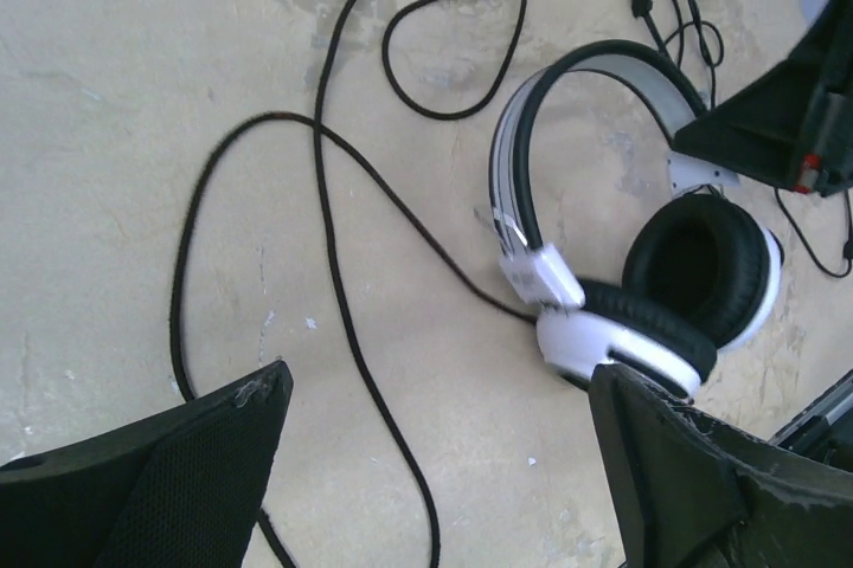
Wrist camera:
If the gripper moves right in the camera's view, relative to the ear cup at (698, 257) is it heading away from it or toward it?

Toward it

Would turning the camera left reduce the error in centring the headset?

No

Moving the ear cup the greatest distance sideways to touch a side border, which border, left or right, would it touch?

Left

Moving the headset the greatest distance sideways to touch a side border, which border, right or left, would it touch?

Left

